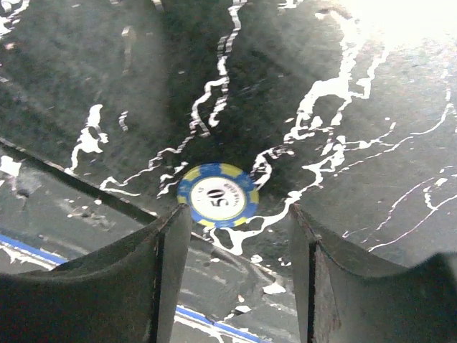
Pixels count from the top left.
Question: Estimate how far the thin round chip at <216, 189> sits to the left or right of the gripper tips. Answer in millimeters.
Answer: 11 left

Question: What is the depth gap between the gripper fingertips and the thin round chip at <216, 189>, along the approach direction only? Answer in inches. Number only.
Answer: 0.4

